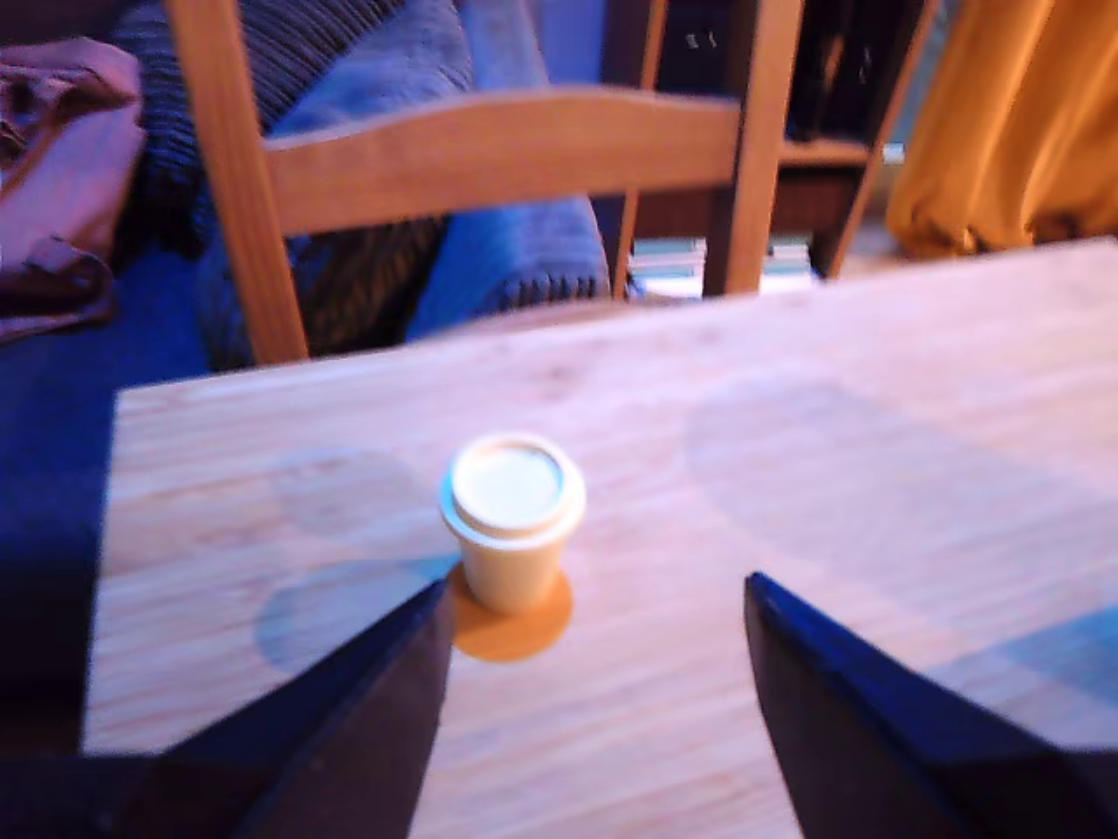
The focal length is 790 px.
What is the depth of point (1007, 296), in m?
0.353
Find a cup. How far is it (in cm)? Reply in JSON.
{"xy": [514, 493], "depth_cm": 19.6}
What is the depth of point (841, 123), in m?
1.194
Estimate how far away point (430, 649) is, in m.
0.113
